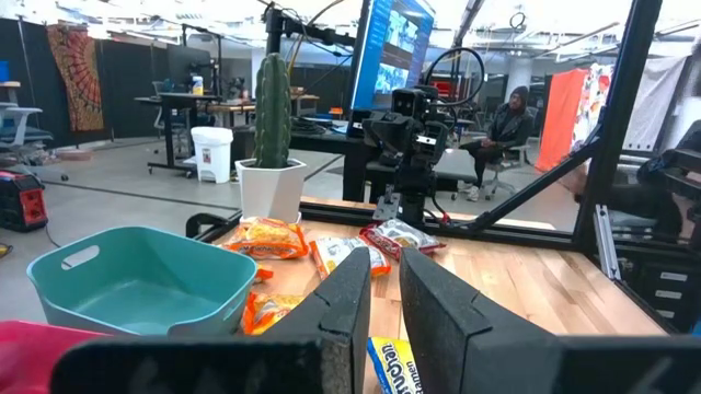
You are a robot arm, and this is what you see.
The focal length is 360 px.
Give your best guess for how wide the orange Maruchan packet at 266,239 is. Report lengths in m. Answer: ~0.072 metres
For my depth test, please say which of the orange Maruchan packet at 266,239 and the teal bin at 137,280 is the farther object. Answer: the orange Maruchan packet
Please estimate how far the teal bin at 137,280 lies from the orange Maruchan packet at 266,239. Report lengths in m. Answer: ~0.197 metres
